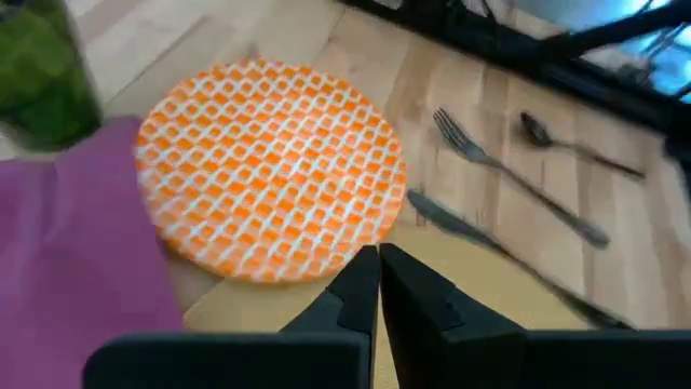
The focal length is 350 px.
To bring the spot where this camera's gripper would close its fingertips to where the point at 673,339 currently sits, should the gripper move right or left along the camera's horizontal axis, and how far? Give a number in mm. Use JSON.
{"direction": "right", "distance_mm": 22}

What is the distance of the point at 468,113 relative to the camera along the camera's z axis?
15.28 inches

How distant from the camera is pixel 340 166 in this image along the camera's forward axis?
11.24 inches

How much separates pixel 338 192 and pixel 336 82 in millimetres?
121

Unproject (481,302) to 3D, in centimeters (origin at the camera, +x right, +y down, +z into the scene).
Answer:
(10.4, 8.1, 27.4)

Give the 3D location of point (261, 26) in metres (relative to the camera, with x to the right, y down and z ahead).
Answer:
(-0.096, -0.190, 0.384)

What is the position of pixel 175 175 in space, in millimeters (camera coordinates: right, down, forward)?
(-123, -16, 248)

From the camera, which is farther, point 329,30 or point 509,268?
point 329,30

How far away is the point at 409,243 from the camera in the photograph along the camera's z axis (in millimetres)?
286

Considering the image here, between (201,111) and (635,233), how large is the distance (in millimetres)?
431

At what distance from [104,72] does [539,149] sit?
17.25 inches

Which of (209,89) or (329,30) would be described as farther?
(329,30)

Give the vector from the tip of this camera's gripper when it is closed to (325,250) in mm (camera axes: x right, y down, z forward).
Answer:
(-26, 18, 138)

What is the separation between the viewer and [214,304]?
9.08 inches

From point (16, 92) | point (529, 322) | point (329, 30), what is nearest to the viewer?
point (16, 92)

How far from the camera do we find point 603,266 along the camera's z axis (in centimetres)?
32.2

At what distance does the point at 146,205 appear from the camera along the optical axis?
22.6cm

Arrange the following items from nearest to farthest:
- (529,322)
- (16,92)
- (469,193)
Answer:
1. (16,92)
2. (529,322)
3. (469,193)

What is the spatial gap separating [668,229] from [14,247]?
57.0 cm

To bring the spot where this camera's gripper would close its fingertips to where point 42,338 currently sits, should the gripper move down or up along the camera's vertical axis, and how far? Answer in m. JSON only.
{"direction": "down", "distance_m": 0.061}

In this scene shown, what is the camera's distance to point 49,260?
20.9 cm

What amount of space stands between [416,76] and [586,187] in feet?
0.726

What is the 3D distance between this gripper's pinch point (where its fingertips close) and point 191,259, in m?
0.164

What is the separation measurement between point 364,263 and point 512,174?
31.6cm

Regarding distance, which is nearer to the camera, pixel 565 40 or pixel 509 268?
pixel 509 268

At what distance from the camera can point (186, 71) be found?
327 mm

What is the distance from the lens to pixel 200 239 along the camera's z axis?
0.232 meters
